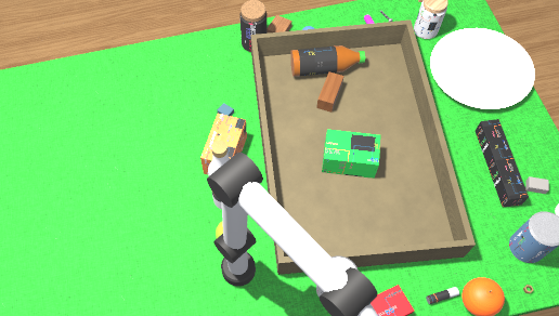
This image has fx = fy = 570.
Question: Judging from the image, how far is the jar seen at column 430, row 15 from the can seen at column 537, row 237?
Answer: roughly 0.61 m

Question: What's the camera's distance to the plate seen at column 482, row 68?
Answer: I'd say 1.49 m.

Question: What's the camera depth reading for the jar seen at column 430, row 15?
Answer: Estimated at 1.46 m.

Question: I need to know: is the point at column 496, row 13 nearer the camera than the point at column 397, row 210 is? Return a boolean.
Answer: False

